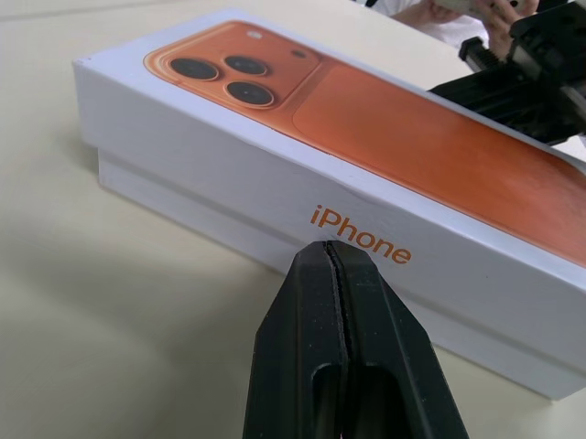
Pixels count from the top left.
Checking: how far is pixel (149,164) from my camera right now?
4.3 inches
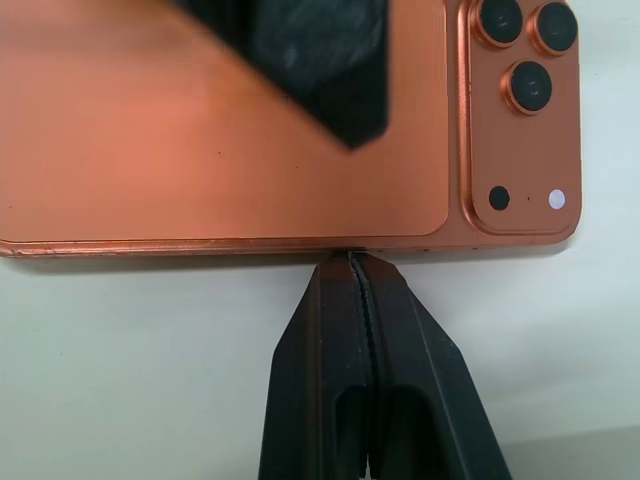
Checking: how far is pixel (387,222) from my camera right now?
3.8 inches
